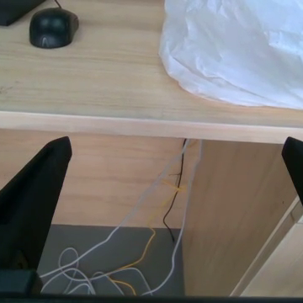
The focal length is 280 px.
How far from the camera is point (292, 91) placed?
0.24 meters

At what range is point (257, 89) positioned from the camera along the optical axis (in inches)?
9.74

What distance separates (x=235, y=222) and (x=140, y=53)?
1.273 feet

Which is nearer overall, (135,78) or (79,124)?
(79,124)

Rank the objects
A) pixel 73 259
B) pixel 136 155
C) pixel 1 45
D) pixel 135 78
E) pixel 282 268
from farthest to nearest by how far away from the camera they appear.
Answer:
pixel 73 259 > pixel 136 155 > pixel 282 268 > pixel 1 45 > pixel 135 78

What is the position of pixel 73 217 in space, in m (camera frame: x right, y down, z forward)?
(-0.321, 0.275, 1.159)

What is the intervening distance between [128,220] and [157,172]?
31.7 centimetres

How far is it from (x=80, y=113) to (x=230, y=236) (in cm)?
46.0

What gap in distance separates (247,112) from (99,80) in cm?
14.8

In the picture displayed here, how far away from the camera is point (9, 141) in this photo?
874mm

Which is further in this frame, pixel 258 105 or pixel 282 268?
pixel 282 268

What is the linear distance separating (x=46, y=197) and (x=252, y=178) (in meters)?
0.44

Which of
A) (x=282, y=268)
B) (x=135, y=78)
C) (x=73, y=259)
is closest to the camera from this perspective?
(x=135, y=78)

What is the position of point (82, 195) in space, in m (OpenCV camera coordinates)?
(-0.257, 0.164, 1.055)

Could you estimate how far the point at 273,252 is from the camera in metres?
0.41

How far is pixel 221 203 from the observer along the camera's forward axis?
64.3 centimetres

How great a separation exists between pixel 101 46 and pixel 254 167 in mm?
314

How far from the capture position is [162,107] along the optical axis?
0.25 m

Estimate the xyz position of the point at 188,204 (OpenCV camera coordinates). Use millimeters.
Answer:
(137, 197, 1014)

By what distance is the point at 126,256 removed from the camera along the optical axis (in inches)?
43.25

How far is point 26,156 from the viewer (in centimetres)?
92.1

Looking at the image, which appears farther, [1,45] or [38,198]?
[1,45]

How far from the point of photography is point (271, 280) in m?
0.47
